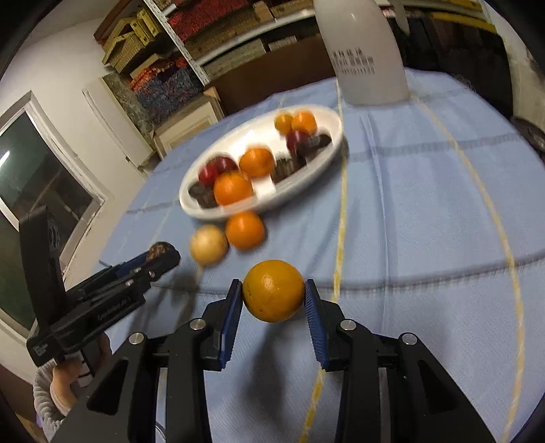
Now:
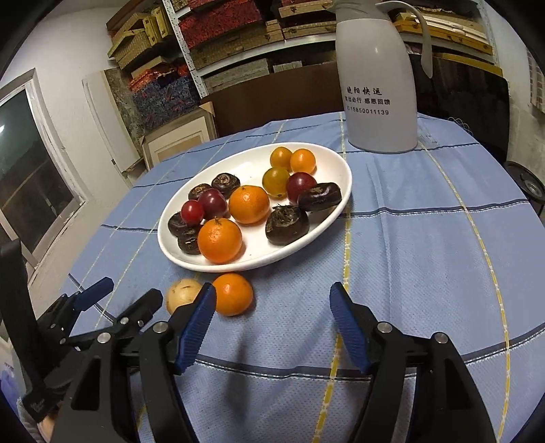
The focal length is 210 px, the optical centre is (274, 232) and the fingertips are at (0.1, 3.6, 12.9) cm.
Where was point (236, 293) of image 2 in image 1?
[250, 227]
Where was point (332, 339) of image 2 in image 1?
[334, 254]
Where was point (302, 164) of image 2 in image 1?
[302, 124]
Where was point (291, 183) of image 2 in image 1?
[289, 137]
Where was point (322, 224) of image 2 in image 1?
[318, 164]
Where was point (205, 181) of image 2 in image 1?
[217, 153]
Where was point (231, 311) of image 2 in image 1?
[246, 243]
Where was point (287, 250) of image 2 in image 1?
[290, 189]
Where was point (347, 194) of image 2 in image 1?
[338, 138]
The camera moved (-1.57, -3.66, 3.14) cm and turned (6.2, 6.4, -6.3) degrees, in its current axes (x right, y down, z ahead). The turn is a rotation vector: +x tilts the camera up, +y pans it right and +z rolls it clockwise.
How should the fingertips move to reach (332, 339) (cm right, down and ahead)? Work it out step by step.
In image 1: (334, 254)
Lens distortion: too large to triangulate
Depth: about 13.7 cm
Right of the camera: about 4.3 cm
Down from the camera: about 8.0 cm
From the fingertips = (right, down, depth) - fingertips = (4.3, 8.0, 13.7) - (0.1, 3.6, 12.9) = (4.2, 4.4, 0.8) cm
Would the fingertips close on that exact spot? no
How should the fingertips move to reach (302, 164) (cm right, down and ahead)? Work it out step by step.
In image 1: (302, 124)
Lens distortion: too large to triangulate
Depth: about 27.7 cm
Right of the camera: about 3.9 cm
Down from the camera: about -9.3 cm
From the fingertips = (right, down, depth) - fingertips = (3.9, -9.3, 27.7) - (0.1, 3.6, 12.9) = (3.8, -12.9, 14.8) cm
Would the fingertips close on that exact spot? no
